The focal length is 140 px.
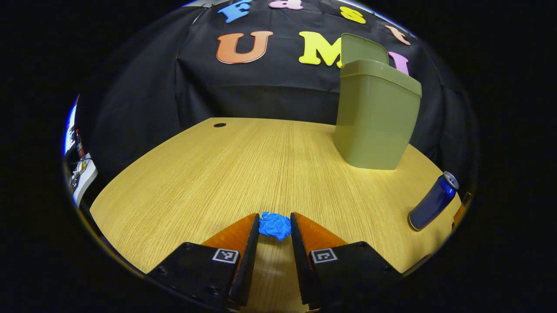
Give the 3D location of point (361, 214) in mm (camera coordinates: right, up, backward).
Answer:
(130, -93, -170)

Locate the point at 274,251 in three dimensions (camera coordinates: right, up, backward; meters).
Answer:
(-0.002, -0.114, -0.122)

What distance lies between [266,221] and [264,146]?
24.9 cm

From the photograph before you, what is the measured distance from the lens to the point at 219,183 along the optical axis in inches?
8.68

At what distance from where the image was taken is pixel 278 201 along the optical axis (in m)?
0.196

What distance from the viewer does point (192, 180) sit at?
21.7cm

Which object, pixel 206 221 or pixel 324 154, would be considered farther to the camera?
pixel 324 154

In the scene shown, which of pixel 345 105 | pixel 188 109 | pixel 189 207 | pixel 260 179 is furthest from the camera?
pixel 188 109

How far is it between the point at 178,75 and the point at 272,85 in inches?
21.28

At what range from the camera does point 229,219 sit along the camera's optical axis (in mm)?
161

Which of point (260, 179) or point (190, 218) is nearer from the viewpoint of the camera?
point (190, 218)

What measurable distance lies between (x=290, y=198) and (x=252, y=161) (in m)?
0.130

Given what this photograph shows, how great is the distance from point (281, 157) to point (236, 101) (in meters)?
0.468

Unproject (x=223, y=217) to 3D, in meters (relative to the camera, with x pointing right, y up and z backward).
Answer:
(-0.070, -0.086, -0.162)

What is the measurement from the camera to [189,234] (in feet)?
0.416

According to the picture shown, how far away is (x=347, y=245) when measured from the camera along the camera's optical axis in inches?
2.62

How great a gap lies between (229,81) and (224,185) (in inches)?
23.06

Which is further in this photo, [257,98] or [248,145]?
[257,98]

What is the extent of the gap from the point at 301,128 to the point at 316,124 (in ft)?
0.297

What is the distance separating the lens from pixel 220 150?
321mm

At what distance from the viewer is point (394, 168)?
10.71 inches

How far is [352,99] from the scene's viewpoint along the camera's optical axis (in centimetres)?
24.9

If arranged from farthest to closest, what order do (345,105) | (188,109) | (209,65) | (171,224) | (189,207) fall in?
(188,109) → (209,65) → (345,105) → (189,207) → (171,224)
